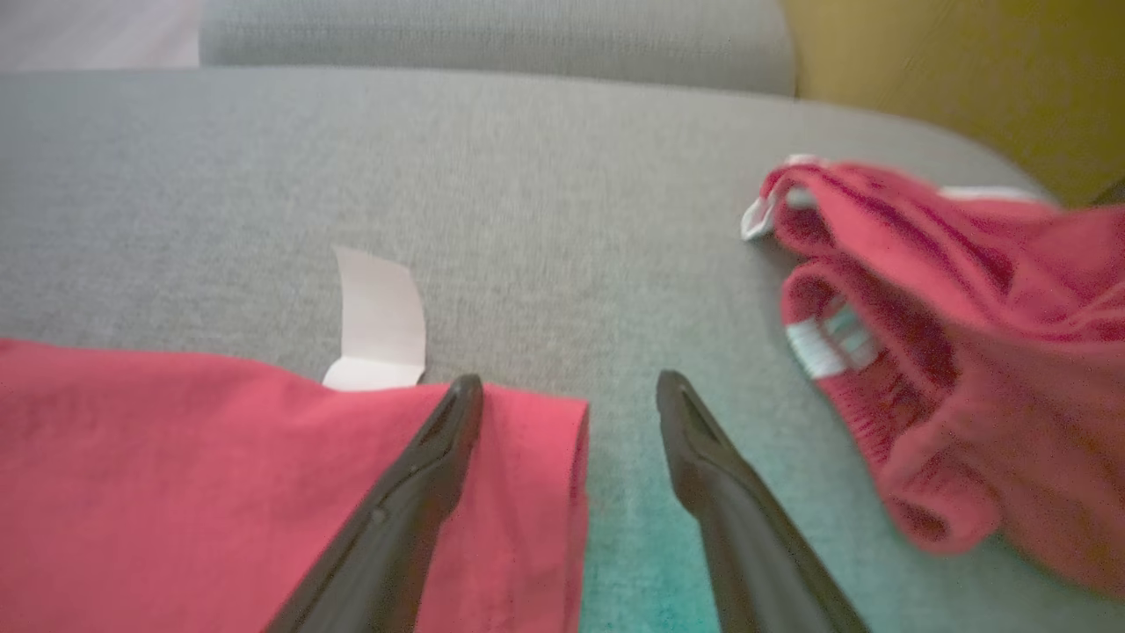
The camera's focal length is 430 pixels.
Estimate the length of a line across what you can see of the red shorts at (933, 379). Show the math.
Physical size ~ 9.4 cm
Opposite edges: (933, 188), (933, 551)
Apparent size = 551 - 188 = 363 px
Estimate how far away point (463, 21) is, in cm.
33.8
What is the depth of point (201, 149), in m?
0.176
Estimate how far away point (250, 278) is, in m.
0.141
